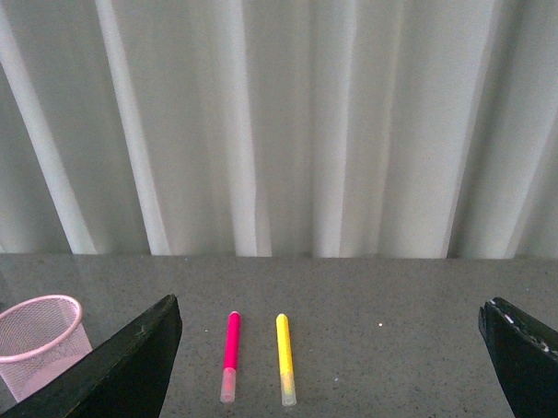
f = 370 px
[INFO] the pink pen at pixel (231,354) offset from the fingertips along pointing direction: 9.2 in
[INFO] lateral move to align with the pink pen at pixel (231,354): 3.4 in left
[INFO] sideways offset of the pink cup at pixel (41,336) from fingertips: 10.9 in left
[INFO] fingertip approach offset of the pink cup at pixel (41,336): 7.7 in
